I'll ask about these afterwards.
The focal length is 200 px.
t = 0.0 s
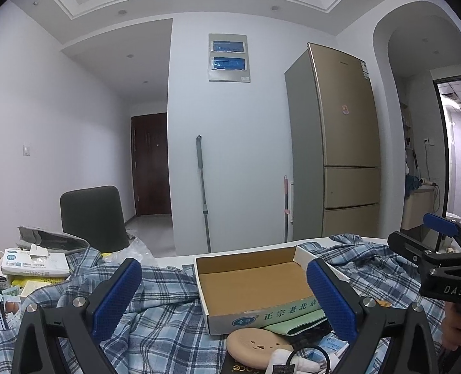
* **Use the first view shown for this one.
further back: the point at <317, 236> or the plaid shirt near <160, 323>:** The point at <317, 236>.
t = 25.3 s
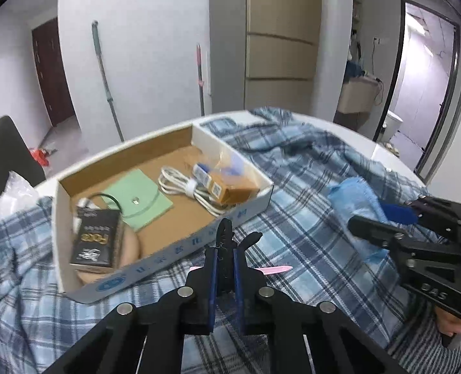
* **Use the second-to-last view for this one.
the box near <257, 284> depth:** 33.9 cm.
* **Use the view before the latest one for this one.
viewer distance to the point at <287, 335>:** 18.5 cm.
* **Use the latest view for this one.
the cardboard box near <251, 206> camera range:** 20.3 cm.
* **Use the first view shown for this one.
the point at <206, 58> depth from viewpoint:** 134.1 cm.
